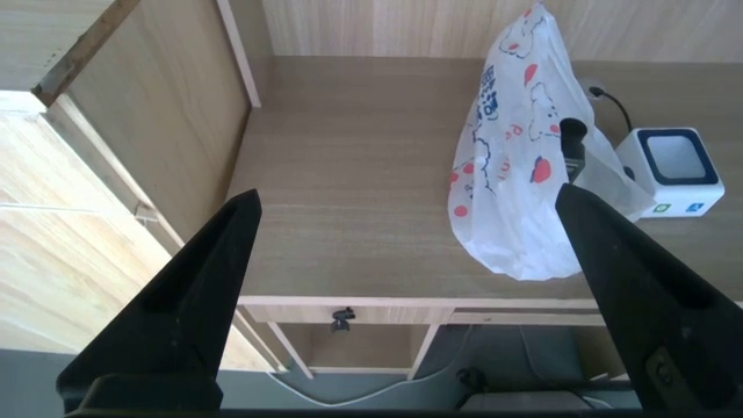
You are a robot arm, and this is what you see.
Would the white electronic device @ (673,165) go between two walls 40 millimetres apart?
No.

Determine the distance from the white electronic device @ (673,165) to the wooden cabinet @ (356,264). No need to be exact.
Around 434 millimetres.

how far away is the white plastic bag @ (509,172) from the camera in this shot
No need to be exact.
Around 441 millimetres.

